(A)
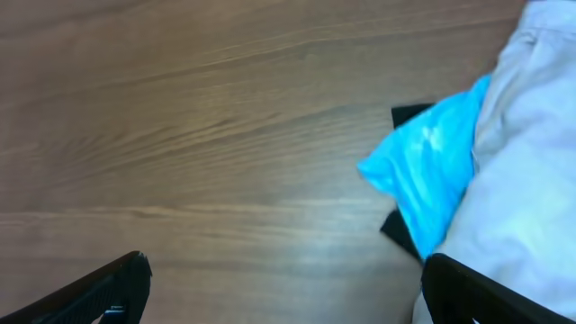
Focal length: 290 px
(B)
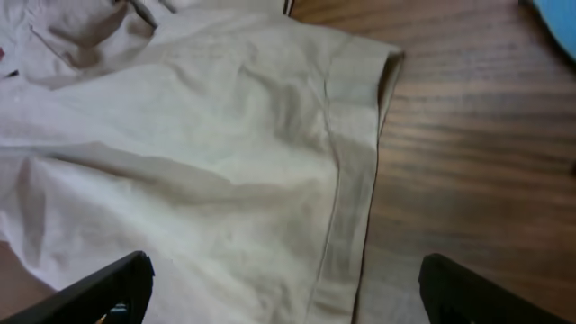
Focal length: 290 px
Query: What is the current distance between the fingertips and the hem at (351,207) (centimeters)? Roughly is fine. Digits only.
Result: 9
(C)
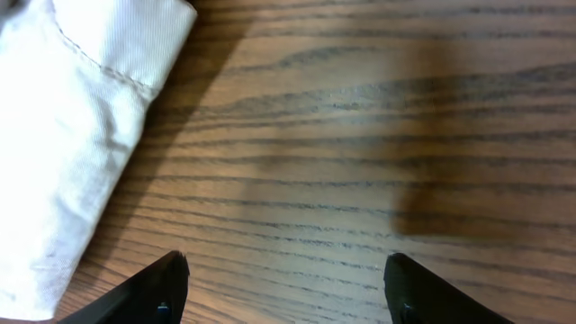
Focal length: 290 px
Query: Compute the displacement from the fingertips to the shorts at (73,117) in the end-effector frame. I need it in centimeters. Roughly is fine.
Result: left: 9, up: 4, forward: 4
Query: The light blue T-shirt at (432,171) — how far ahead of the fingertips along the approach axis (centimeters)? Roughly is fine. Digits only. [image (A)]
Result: 21
